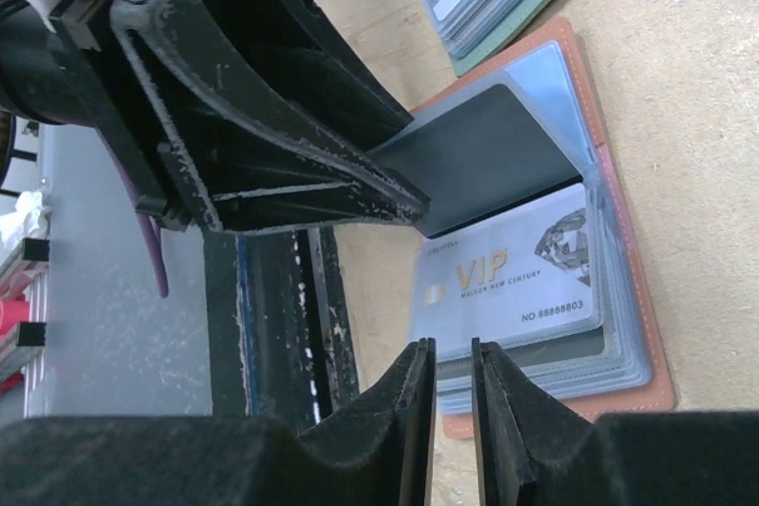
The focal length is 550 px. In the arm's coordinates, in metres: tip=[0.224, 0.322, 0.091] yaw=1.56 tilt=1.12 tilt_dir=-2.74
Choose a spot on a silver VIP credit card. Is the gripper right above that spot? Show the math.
Silver VIP credit card: pixel (504, 291)
Where the gripper would land: (556, 327)
Gap right in the image: about -0.023 m
Gap up in the image: about 0.013 m
Image right, in the arm's axes = (cos(yaw), sin(yaw)) = (cos(1.56), sin(1.56)) = (0.011, 1.000)
Image up, in the arm's axes = (-sin(yaw), cos(yaw)) = (-1.000, 0.011)
Move = gap right * image right + gap up * image up = -0.023 * (0.011, 1.000) + 0.013 * (-1.000, 0.011) = (-0.013, -0.023) m
Target = tip + move = (0.224, 0.322) + (-0.013, -0.023) = (0.211, 0.299) m
Distance to move = sqrt((-0.013)^2 + (-0.023)^2) = 0.026 m
Lined up (within 0.02 m)? 0.026 >= 0.02, so no
